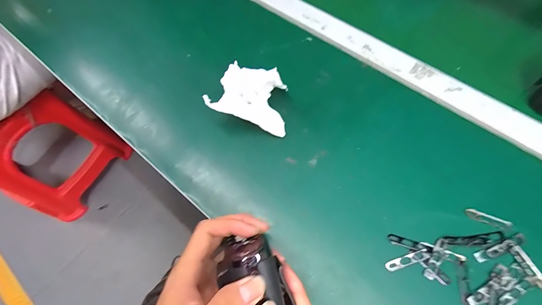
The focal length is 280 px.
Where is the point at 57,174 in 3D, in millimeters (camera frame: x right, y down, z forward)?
(-848, 86, 1097)

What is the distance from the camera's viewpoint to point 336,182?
320mm

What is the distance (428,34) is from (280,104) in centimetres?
72.4

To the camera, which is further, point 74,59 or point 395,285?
point 74,59

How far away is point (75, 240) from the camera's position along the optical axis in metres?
1.017

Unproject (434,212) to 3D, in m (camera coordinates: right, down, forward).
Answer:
(0.181, 0.066, 0.305)

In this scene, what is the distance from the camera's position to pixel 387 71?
386 mm

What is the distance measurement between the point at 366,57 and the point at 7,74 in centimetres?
76.0

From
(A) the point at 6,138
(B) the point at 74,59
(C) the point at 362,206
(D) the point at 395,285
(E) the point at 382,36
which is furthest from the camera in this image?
(E) the point at 382,36

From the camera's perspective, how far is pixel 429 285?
0.889 ft

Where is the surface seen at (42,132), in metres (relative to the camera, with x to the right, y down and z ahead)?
(-0.873, -0.075, 1.056)

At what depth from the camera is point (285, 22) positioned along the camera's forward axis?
43.2cm

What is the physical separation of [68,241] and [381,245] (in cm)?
114.1

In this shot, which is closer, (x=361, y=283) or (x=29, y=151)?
(x=361, y=283)

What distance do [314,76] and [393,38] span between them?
0.638 m

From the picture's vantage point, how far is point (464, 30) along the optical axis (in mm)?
780

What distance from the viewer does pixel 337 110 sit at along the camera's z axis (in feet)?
1.202

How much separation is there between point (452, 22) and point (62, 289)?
1583 millimetres

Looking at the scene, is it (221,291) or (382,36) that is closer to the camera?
(221,291)

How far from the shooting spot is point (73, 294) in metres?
1.043

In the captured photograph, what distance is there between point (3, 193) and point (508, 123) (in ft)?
4.018

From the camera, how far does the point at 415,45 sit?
864 millimetres

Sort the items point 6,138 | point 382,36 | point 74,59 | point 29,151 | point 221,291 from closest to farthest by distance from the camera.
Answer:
1. point 221,291
2. point 74,59
3. point 6,138
4. point 382,36
5. point 29,151
